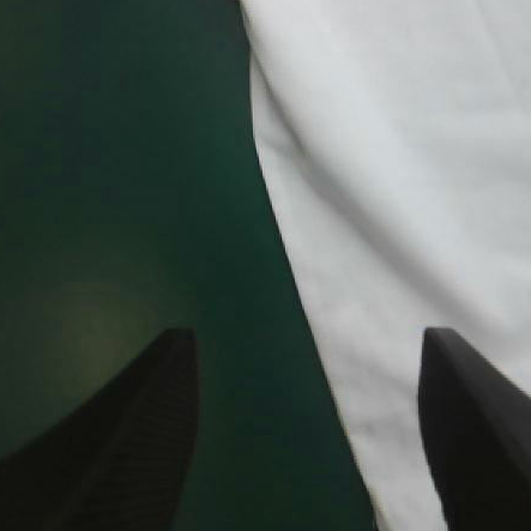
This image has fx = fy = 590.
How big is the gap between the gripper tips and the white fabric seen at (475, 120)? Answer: Close to 5.8 inches.
